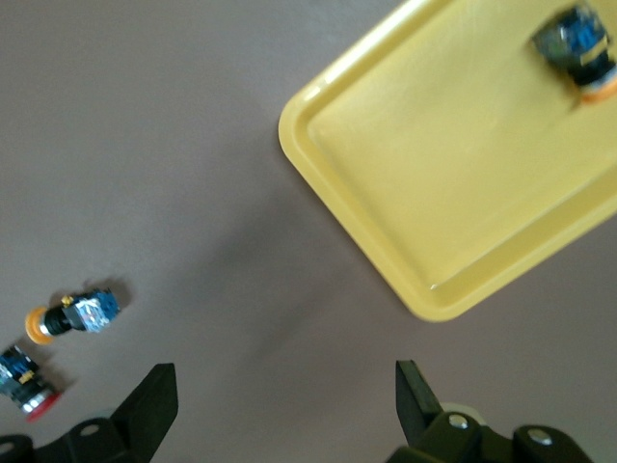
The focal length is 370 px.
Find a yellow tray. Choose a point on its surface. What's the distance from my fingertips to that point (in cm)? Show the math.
Where the fingertips would meet: at (286, 368), depth ≈ 16.4 cm
Yellow tray: at (459, 159), depth ≈ 35.3 cm
Forward = object depth − fingertip depth = 35.3 − 16.4 = 18.9 cm
Right of the fingertips ≈ 15.2 cm
Down from the fingertips ≈ -12.9 cm
Distance = √(forward² + right² + down²) = √(18.9² + 15.2² + (-12.9)²) = 27.5 cm
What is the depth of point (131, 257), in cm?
38.0
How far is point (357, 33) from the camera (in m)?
0.32
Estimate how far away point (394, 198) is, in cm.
36.3
